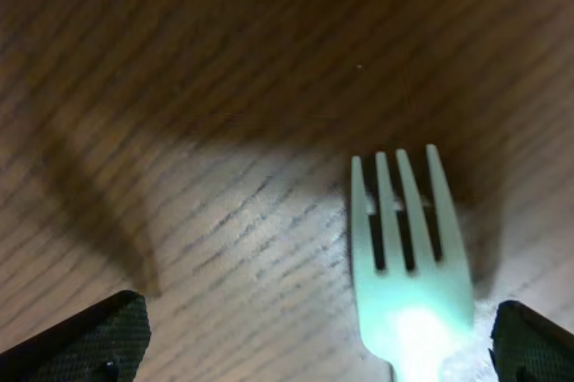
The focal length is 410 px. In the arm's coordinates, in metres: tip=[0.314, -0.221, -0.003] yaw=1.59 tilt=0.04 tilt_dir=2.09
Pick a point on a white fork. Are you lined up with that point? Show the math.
White fork: pixel (409, 283)
Spot straight below the gripper: (315, 303)
Error right in the image ≈ 0.019 m
Error up in the image ≈ 0.015 m
Image right, in the arm's axes = (cos(yaw), sin(yaw)) = (cos(1.59), sin(1.59)) = (-0.019, 1.000)
Image up, in the arm's axes = (-sin(yaw), cos(yaw)) = (-1.000, -0.019)
Move = error right * image right + error up * image up = 0.019 * (-0.019, 1.000) + 0.015 * (-1.000, -0.019) = (-0.015, 0.019) m
New position = tip + move = (0.314, -0.221) + (-0.015, 0.019) = (0.299, -0.202) m
Length of the move = sqrt((-0.015)^2 + 0.019^2) = 0.024 m
Lined up (within 0.02 m)? 0.024 >= 0.02, so no
